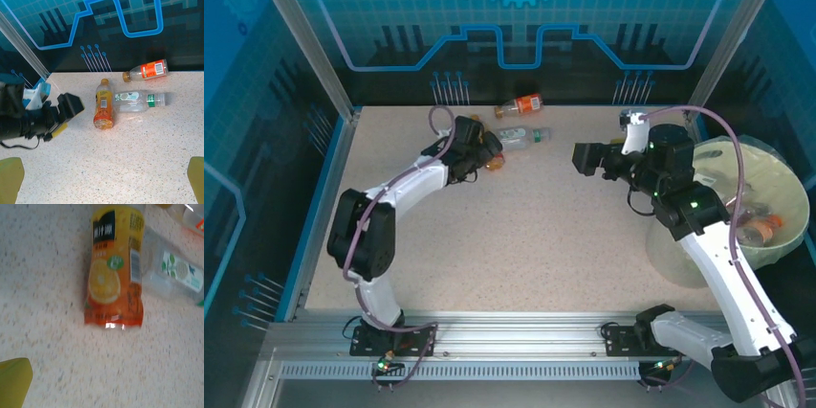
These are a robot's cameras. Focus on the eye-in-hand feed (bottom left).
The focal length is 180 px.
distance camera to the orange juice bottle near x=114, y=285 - 6.7 inches
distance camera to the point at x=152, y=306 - 10.3 inches
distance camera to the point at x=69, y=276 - 8.3 inches
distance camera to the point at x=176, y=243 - 11.6 inches
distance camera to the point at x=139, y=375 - 9.7 inches
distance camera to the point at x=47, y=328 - 7.8 inches
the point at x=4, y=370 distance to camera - 3.1 inches
